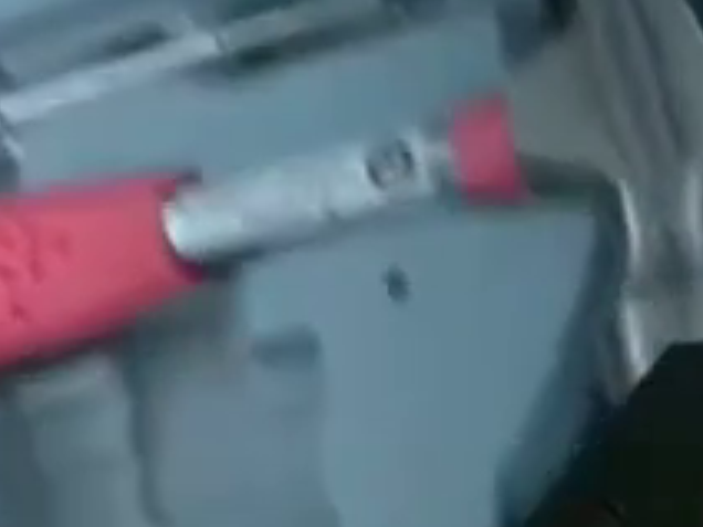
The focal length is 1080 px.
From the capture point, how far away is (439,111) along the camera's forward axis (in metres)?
0.14

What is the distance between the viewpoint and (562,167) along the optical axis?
0.415ft

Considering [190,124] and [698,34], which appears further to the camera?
[190,124]

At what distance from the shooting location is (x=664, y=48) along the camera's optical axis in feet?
0.41

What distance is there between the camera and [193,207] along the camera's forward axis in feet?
0.49

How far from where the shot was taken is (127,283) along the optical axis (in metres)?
0.15

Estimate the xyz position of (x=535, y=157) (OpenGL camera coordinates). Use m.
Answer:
(0.022, 0.013, -0.128)

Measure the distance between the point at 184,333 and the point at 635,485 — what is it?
0.307 ft

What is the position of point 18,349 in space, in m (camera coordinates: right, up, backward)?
(-0.043, -0.011, -0.157)

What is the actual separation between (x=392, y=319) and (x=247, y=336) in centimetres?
2.2

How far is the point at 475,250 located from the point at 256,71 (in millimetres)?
45

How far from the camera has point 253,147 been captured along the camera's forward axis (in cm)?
15.3

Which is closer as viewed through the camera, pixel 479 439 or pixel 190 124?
pixel 479 439

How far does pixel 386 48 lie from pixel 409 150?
0.02m

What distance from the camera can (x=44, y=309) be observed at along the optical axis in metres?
0.15

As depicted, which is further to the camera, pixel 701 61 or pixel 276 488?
pixel 276 488

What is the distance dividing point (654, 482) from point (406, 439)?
0.203ft

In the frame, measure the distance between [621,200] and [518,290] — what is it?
0.02 meters

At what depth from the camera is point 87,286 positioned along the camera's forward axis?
152mm

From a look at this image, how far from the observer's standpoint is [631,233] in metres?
0.12

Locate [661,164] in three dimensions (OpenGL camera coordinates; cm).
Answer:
(3.6, 1.1, -12.0)
